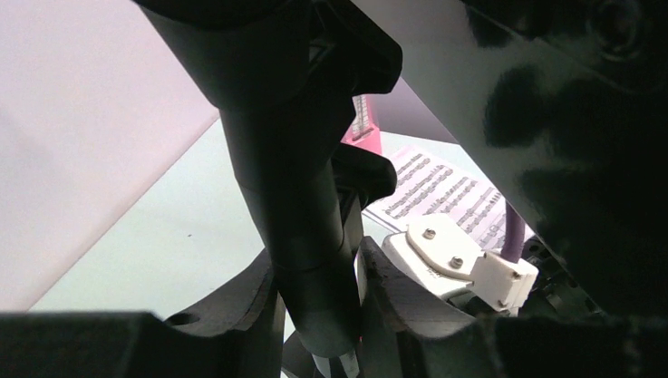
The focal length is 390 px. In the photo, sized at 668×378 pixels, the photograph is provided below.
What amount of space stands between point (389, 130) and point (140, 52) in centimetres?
52.7

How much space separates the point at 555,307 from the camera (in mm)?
234

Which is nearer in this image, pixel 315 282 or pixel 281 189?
pixel 281 189

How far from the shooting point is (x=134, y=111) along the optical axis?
68.4cm

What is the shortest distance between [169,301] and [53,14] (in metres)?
0.422

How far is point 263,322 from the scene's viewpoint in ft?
0.248

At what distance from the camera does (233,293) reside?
0.292 feet

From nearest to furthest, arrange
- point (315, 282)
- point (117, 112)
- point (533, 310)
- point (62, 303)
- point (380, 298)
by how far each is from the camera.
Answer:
point (380, 298), point (315, 282), point (533, 310), point (62, 303), point (117, 112)

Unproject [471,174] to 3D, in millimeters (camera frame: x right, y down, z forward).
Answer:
(265, -28, 755)

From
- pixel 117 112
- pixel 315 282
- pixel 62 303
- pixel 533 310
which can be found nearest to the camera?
pixel 315 282

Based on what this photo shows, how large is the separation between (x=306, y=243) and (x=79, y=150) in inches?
24.94

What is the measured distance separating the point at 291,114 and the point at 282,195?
1.9cm

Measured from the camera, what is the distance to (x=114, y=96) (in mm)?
636

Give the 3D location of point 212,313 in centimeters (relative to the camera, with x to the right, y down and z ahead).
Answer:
(-2.4, 2.4, 7.5)

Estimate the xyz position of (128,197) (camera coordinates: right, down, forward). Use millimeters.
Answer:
(-378, 15, 708)

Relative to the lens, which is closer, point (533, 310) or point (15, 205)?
point (533, 310)

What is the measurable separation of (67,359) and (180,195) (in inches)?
29.30

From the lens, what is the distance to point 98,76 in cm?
60.0

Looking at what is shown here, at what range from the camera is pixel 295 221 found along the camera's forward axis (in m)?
0.093

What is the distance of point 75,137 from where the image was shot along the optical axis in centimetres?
58.3

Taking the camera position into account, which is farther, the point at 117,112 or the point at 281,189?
the point at 117,112

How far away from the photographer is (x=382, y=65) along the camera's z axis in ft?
0.367

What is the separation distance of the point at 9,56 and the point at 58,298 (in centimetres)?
33.8
